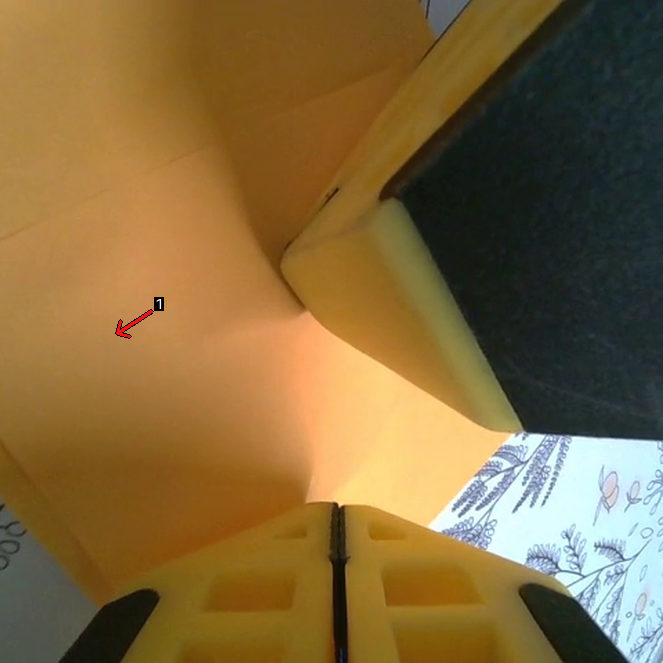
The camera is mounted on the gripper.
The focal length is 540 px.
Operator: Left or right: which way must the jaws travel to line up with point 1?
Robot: Left
